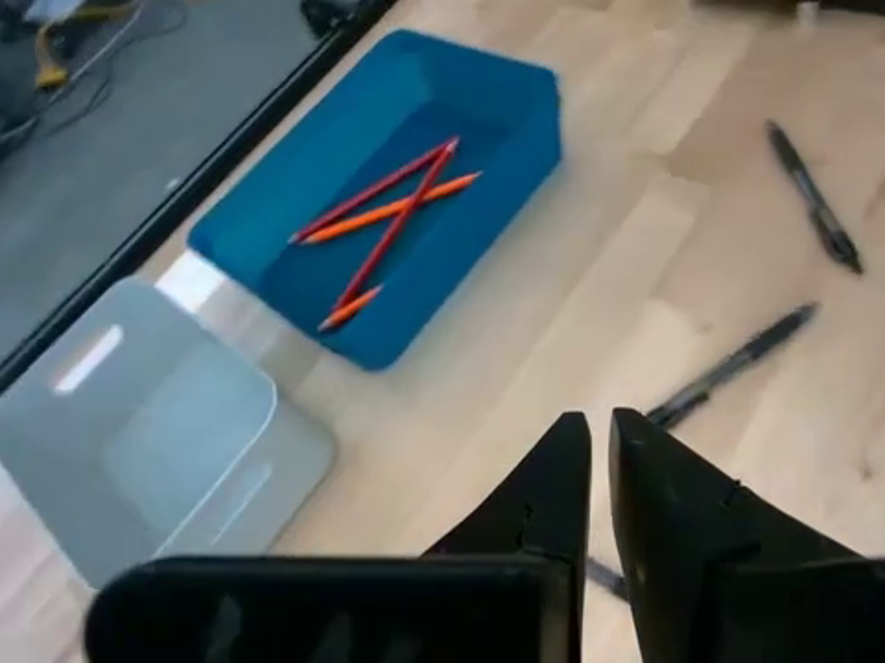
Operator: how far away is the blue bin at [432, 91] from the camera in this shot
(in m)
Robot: 0.543 m
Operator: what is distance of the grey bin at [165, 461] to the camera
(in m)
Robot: 0.431 m
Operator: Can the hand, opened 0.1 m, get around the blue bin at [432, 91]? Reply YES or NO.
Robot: NO
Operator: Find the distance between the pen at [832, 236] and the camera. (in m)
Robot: 0.384 m
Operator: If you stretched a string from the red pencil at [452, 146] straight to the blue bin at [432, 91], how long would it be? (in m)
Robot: 0.086 m
